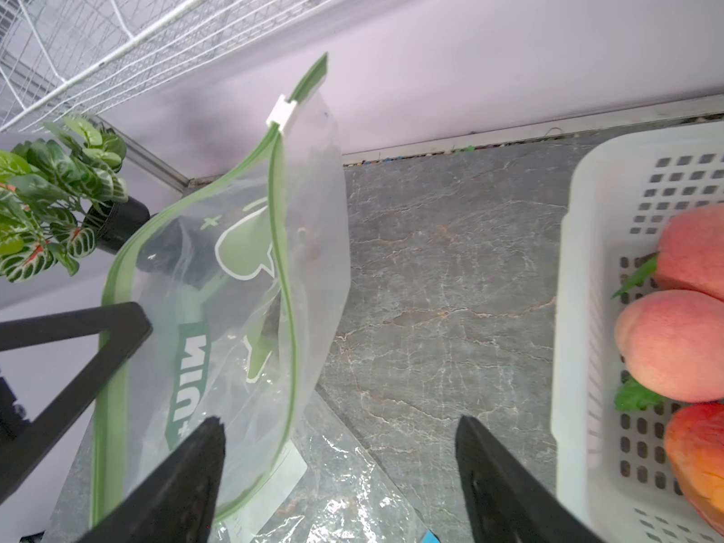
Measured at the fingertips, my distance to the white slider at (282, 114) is 4.6 inches.
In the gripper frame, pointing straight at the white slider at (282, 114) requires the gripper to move up.
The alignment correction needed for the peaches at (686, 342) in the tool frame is 8.6 inches to the right and 1.5 inches down.
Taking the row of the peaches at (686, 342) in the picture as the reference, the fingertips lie below it.
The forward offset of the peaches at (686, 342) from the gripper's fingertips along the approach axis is 3.5 inches.
